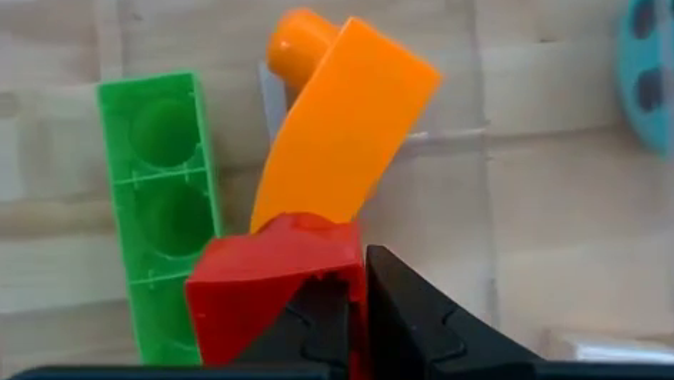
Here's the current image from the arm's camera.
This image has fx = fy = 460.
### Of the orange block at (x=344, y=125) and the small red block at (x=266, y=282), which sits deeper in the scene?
orange block

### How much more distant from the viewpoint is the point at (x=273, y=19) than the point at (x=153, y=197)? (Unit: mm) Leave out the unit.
38

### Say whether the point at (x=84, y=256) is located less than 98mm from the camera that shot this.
no

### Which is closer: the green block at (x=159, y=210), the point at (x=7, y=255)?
green block at (x=159, y=210)

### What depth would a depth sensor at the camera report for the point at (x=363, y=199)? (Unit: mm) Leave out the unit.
155

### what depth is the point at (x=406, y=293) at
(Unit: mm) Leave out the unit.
81

